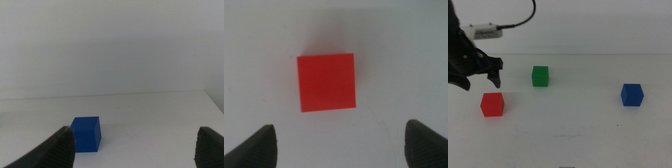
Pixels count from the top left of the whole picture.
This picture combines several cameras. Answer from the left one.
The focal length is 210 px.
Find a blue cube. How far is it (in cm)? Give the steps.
Position in the image: (86, 133)
Opposite edges: (85, 117), (86, 152)
Apparent span = sqrt((86 - 85)^2 + (152 - 117)^2) = 35 px
Physical span: about 6.8 cm
Depth = focal length * physical span / apparent span = 210 * 6.8 / 35 = 40.8 cm
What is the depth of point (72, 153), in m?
0.113
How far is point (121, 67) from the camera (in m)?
0.646
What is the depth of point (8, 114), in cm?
59.4
